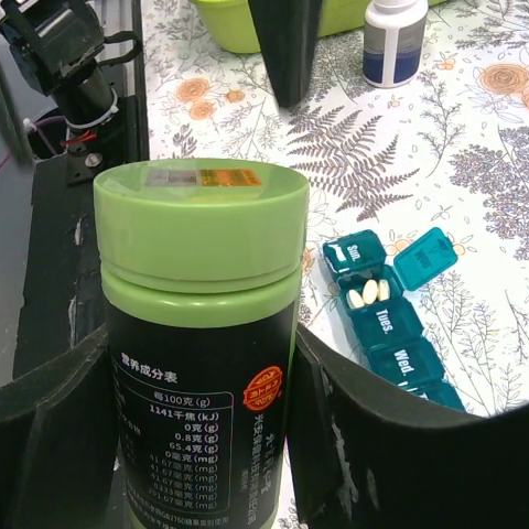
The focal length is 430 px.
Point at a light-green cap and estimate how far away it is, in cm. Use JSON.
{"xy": [197, 225], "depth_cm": 8.0}
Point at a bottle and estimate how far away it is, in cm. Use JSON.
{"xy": [396, 22], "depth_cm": 35.5}
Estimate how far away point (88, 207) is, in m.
0.436
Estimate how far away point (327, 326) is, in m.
0.309
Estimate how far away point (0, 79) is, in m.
0.115
